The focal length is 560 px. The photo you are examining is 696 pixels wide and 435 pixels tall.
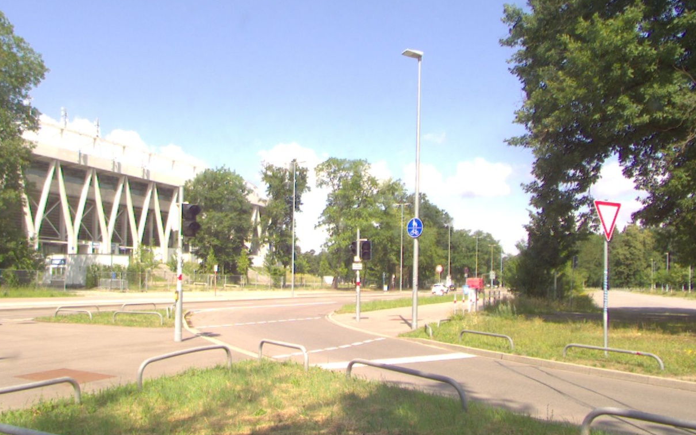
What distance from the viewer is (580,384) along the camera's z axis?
9011mm

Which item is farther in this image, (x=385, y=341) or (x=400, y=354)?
(x=385, y=341)

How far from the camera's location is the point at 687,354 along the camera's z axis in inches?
450

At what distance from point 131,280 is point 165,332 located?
176 feet

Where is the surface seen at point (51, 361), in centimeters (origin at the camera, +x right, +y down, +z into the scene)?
(-507, 236, 906)

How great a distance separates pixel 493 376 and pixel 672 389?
2614 millimetres

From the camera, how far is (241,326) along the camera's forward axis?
18.2 metres

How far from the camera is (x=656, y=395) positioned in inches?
329

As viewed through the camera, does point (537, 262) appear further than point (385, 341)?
Yes

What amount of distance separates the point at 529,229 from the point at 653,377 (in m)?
25.1

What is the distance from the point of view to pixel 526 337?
607 inches

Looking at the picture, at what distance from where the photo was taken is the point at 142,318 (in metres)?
18.0

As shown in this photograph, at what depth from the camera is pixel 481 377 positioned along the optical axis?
364 inches

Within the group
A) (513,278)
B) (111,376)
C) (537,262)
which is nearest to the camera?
(111,376)

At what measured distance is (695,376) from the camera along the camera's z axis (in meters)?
9.78

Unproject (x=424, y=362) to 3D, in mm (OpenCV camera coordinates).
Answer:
(1437, 2685, 10744)

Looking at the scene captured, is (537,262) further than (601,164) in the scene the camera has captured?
Yes

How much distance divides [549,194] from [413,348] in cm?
799

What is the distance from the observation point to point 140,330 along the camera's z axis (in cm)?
1510

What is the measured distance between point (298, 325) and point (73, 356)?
1063 cm

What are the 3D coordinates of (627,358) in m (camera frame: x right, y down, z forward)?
(5.45, 2.70, 11.42)

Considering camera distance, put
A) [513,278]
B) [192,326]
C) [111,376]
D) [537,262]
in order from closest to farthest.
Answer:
1. [111,376]
2. [192,326]
3. [537,262]
4. [513,278]

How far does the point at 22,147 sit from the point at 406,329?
3871 cm
